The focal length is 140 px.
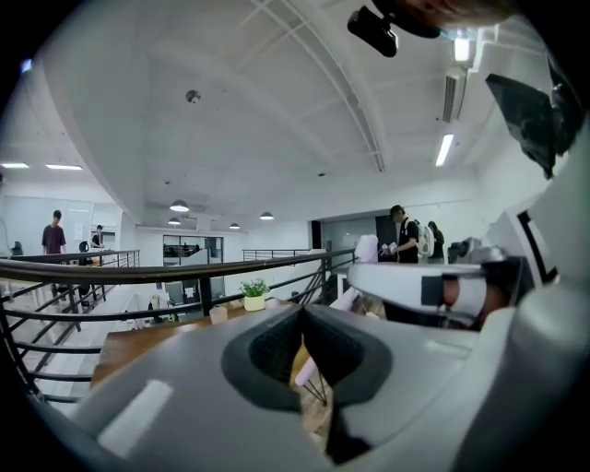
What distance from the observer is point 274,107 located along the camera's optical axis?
6.337 ft

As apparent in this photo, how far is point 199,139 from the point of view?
2.342 m

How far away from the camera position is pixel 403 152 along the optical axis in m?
2.933

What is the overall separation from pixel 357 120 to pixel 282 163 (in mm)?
2305

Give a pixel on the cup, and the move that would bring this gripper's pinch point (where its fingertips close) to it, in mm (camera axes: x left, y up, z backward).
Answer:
(218, 314), offset (374, -310, -427)

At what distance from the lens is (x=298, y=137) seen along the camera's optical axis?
9.075ft

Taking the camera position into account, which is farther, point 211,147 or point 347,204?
point 347,204

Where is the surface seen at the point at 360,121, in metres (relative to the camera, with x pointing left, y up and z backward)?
(-1.216, 2.213, -2.094)

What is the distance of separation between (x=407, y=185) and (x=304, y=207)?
373.4 cm

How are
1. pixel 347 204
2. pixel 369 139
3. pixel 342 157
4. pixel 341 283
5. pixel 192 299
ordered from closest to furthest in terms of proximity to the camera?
pixel 341 283 < pixel 369 139 < pixel 342 157 < pixel 347 204 < pixel 192 299

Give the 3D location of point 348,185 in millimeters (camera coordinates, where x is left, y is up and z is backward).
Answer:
(-1788, 1754, -4549)

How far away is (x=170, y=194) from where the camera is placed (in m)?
4.089

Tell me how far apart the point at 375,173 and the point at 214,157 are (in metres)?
4.871

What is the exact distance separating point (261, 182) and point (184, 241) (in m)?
4.937

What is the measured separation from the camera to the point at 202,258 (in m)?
6.386

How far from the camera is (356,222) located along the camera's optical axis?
590.3 centimetres

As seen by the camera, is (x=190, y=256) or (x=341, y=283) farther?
(x=190, y=256)

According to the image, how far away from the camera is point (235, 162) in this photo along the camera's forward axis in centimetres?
342.7
